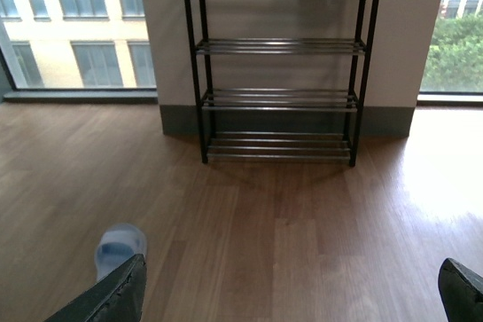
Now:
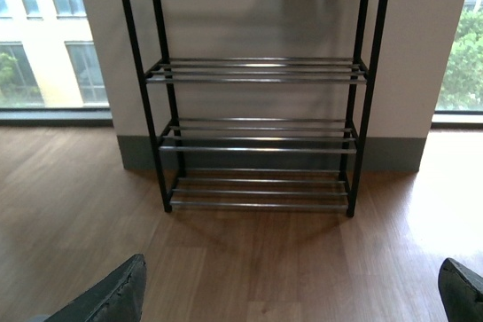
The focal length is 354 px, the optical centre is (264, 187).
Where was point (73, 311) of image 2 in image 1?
on the gripper
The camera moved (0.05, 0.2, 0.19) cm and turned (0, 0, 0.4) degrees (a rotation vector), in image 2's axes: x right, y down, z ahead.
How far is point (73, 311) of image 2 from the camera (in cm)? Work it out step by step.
Same point in image 1: it moves with the camera, so can't triangulate
Depth: about 7.3 cm
